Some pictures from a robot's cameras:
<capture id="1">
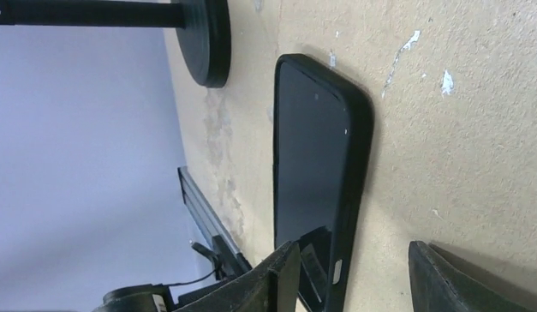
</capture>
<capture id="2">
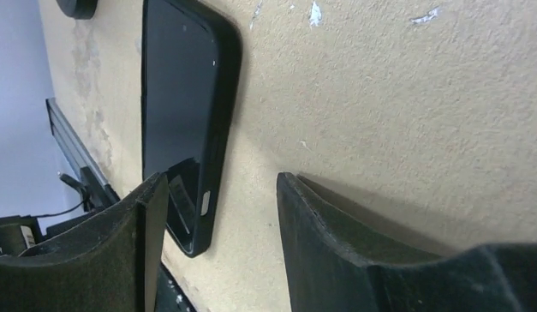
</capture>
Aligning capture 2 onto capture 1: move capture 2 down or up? down
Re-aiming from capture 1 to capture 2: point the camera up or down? down
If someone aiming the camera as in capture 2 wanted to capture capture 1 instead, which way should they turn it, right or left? left
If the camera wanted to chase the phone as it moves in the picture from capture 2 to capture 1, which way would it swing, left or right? right
